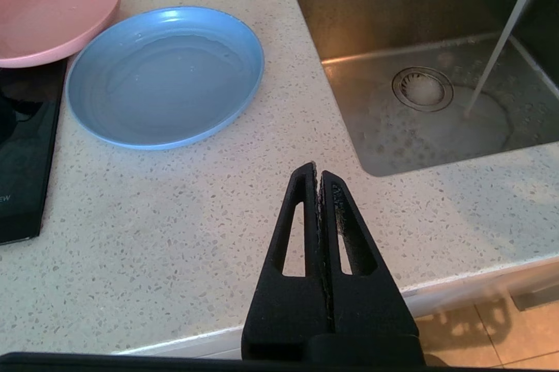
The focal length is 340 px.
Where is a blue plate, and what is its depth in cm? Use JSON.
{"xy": [164, 78], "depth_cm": 37.7}
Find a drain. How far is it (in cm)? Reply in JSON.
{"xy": [422, 87], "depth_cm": 61.6}
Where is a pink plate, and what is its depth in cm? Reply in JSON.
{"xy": [10, 34], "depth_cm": 40.4}
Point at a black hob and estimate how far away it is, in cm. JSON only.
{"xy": [3, 110], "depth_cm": 35.5}
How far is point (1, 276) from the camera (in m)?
0.276
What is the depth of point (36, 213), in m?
0.296
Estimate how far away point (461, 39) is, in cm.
66.7
